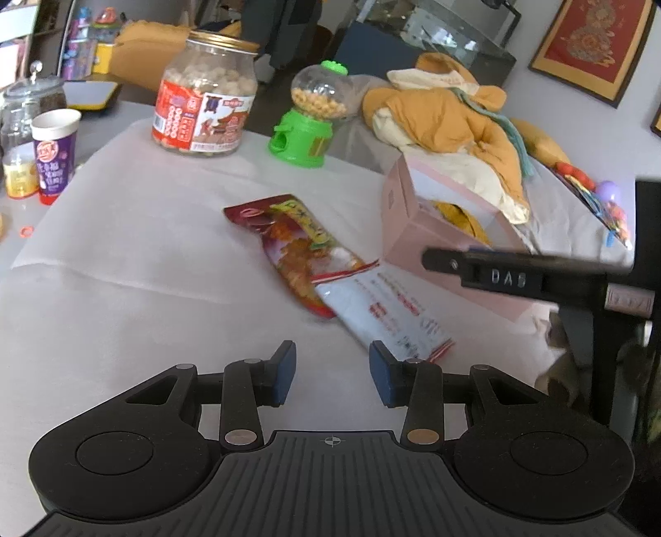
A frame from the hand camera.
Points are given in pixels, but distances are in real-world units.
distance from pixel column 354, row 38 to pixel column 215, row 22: 705 millimetres
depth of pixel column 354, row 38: 1188 millimetres
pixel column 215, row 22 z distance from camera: 1072 millimetres
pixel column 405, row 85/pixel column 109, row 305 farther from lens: Pixel column 405, row 85
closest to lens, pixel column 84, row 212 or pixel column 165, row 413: Pixel column 165, row 413
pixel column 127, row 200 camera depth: 216 millimetres
